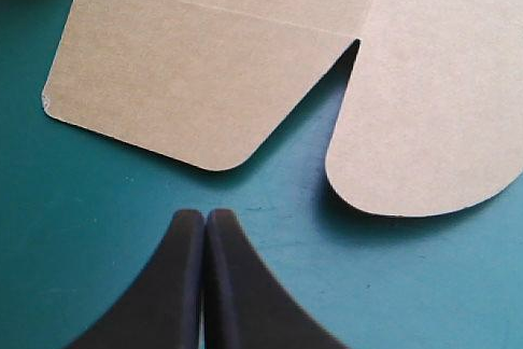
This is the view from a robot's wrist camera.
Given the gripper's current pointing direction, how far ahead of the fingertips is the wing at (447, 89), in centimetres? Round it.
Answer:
16
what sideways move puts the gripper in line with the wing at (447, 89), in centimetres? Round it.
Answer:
right by 13
